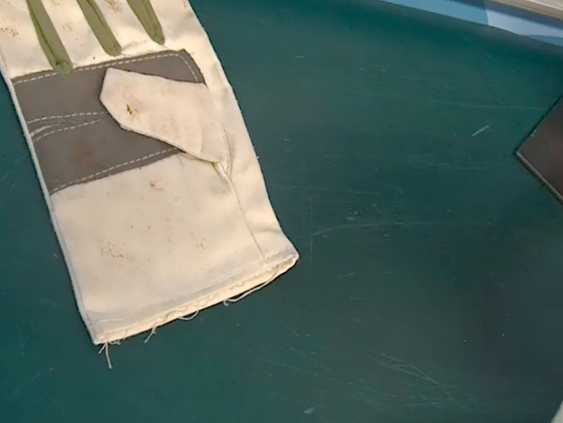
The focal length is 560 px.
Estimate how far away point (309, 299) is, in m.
0.330
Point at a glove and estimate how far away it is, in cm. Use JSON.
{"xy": [169, 233], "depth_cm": 31.7}
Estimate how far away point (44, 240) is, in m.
0.296
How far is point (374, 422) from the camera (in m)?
0.310
